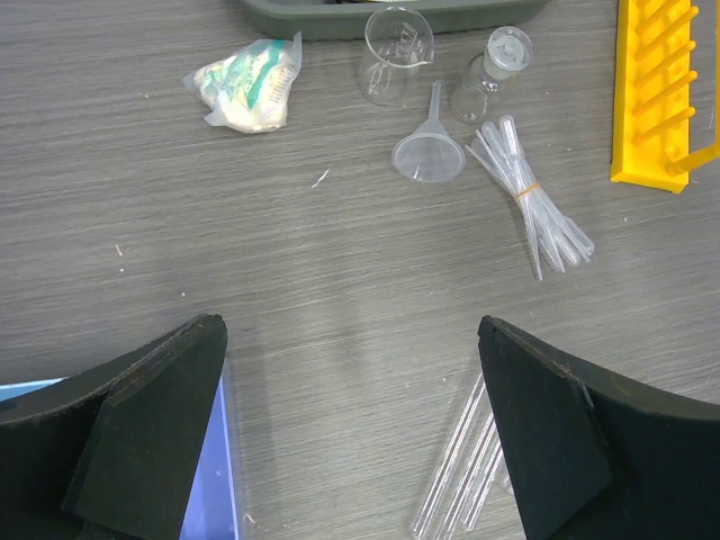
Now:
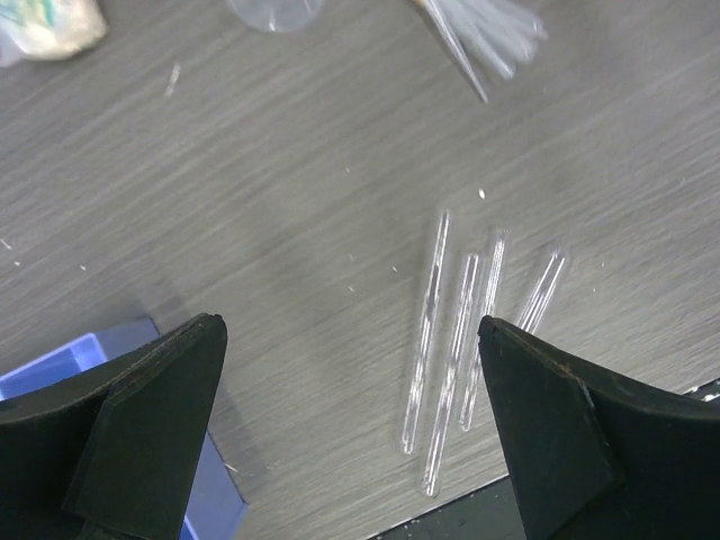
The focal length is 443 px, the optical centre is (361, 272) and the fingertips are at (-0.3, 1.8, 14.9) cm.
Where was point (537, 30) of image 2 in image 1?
[589, 250]
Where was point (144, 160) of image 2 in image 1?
[273, 227]
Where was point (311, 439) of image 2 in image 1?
[332, 507]
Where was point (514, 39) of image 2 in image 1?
[571, 249]
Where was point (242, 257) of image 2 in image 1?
[327, 331]
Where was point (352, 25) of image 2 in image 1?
[464, 194]
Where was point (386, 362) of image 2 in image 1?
[417, 454]
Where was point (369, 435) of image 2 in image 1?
[384, 516]
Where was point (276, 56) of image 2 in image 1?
[403, 193]
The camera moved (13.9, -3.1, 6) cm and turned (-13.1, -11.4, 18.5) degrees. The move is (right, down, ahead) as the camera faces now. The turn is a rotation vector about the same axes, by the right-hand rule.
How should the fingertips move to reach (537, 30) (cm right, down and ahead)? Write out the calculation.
Same point in image 1: (589, 250)
Lens distortion: small
With the camera's turn undone = (589, 250) rotated by (13.1, 11.4, -18.5) degrees = (692, 32)
Disparity in x = 692 - 537 = 155 px
Pixels from centre = 692 - 361 = 331 px
Depth = (focal length * move right - pixels from centre * move ahead) / disparity = (443 * 13.9 - 331 * 6) / 155 = (6157.7 - 1986) / 155 = 4171.7 / 155 = 26.9 cm
Right of the camera: about 10.8 cm
Down from the camera: about -14.9 cm
From the fingertips = (right, down, depth) - fingertips = (10.8, -14.9, 26.9) - (-0.3, 1.8, 14.9) = (11.1, -16.7, 12.0) cm
Is that point where the fingertips would close? no
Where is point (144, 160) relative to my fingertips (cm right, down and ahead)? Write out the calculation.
Same point in image 1: (273, 227)
Lens distortion: small
With the camera's turn undone = (273, 227) rotated by (13.1, 11.4, -18.5) degrees = (333, 142)
Disparity in x = 333 - 144 = 189 px
Pixels from centre = 333 - 361 = -28 px
Depth = (focal length * move right - pixels from centre * move ahead) / disparity = (443 * 13.9 - (-28) * 6) / 189 = (6157.7 - (-168)) / 189 = 6325.7 / 189 = 33.5 cm
Right of the camera: about -16.5 cm
Down from the camera: about -8.6 cm
From the fingertips = (right, down, depth) - fingertips = (-16.5, -8.6, 33.5) - (-0.3, 1.8, 14.9) = (-16.2, -10.4, 18.6) cm
Is that point where the fingertips would close? no
